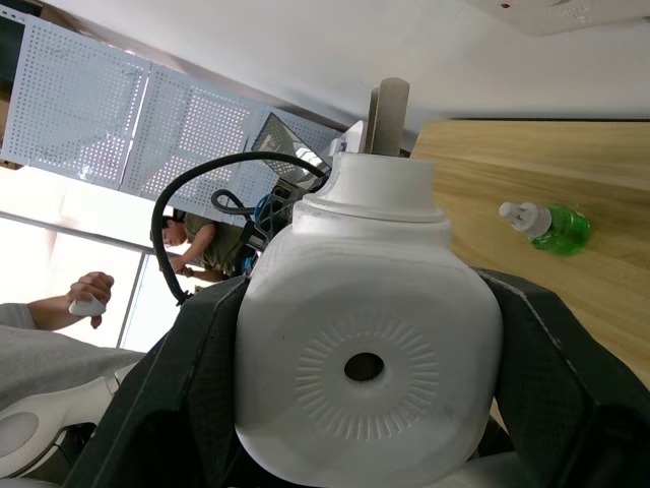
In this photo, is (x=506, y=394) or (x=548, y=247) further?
(x=548, y=247)

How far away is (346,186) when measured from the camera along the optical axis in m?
0.083

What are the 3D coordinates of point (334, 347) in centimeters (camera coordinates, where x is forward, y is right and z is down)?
(7.8, 0.2, 1.9)

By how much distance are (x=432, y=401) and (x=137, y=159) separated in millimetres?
1371

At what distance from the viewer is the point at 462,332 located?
78 millimetres

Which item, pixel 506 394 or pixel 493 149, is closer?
pixel 506 394

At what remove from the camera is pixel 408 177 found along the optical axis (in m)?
0.081

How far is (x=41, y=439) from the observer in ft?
0.822

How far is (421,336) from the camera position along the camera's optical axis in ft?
0.256

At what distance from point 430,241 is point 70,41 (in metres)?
1.405

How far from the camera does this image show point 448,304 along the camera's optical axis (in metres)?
0.077

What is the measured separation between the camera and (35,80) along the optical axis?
112.2 cm

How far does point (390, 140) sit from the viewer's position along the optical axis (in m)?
0.089

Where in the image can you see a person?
[193,244]

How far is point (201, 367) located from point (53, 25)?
1.426m

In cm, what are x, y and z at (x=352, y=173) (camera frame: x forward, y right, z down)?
(8.2, 0.6, -1.6)

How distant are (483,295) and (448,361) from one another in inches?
0.59

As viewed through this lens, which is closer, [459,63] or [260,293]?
[260,293]
